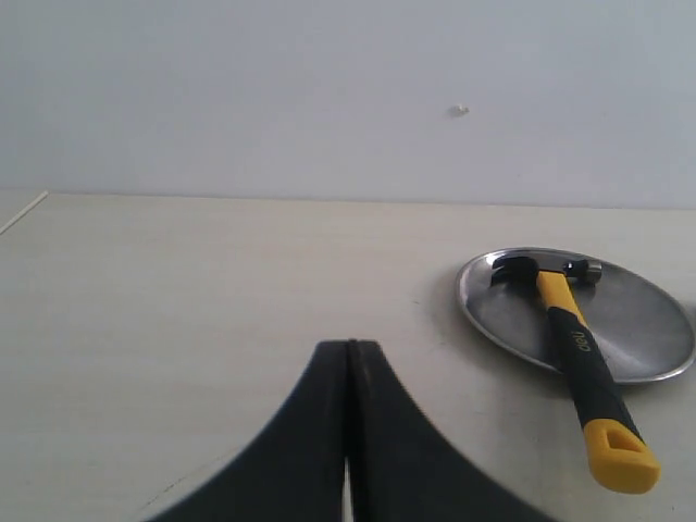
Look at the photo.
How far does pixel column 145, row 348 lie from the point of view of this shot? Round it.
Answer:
about 43 cm
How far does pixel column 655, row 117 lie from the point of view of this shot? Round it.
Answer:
about 65 cm
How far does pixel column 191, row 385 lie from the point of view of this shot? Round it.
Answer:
about 39 cm
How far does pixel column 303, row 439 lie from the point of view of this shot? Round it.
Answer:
about 8 cm
